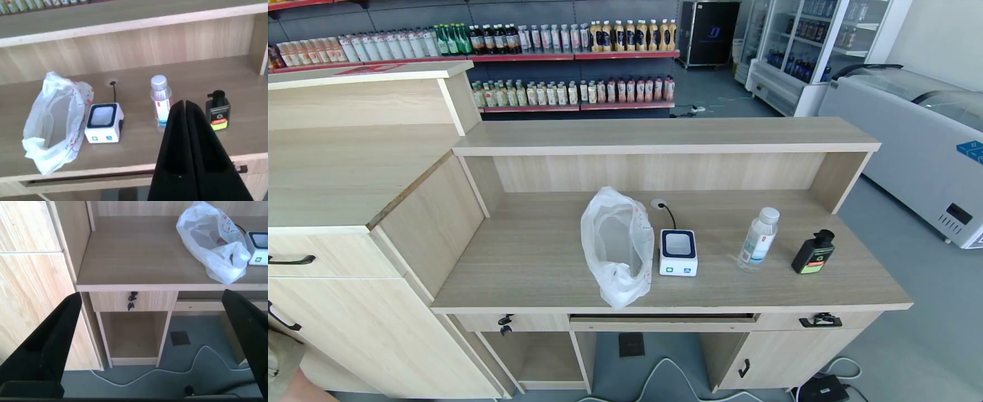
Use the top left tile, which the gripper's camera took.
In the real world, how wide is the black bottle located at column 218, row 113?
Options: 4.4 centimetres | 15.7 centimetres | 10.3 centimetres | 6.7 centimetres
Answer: 6.7 centimetres
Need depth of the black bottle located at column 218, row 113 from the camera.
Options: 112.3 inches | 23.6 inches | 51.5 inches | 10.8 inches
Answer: 23.6 inches
